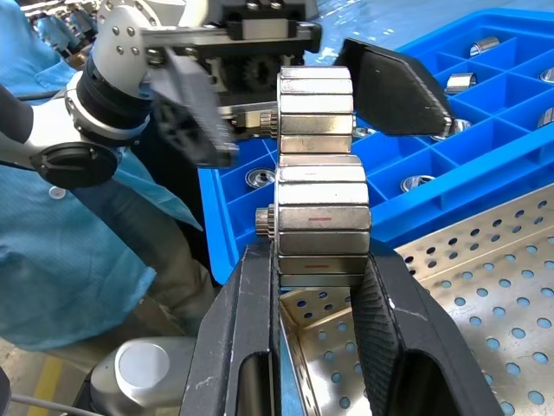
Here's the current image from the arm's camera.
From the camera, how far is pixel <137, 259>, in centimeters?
About 60.4 cm from the camera.

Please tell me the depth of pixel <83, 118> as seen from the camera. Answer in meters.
The camera is 0.257 m from pixel <83, 118>.

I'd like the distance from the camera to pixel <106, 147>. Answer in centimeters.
Close to 28.2 cm.

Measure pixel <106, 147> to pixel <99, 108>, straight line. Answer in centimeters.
I'd say 4.0 cm.

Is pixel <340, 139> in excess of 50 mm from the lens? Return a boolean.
True

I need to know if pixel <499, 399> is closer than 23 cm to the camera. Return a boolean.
True

